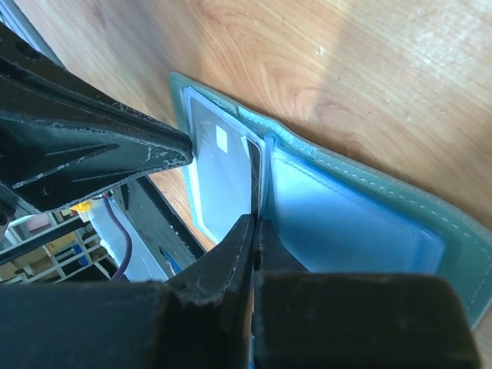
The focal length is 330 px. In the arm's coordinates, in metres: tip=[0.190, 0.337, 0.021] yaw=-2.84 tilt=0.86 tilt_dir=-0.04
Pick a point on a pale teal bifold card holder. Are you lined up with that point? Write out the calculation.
Pale teal bifold card holder: at (360, 223)
Going straight down, the gripper lands at: (270, 214)
Error right in the picture ≈ 0.048 m
Error up in the picture ≈ 0.031 m (as if seen from straight overhead; perspective puts the point's pixel below the landing spot)
Picture right, in the arm's axes = (cos(yaw), sin(yaw)) = (cos(-2.84), sin(-2.84)) = (-0.955, -0.297)
Picture up, in the arm's axes = (-sin(yaw), cos(yaw)) = (0.297, -0.955)
Move = error right · picture right + error up · picture up = 0.048 · (-0.955, -0.297) + 0.031 · (0.297, -0.955) = (-0.037, -0.044) m
Goal = tip + move = (0.190, 0.337) + (-0.037, -0.044) = (0.153, 0.293) m
Length of the move = √((-0.037)² + (-0.044)²) = 0.057 m
Lined up (within 0.02 m)? 0.057 ≥ 0.02, so no
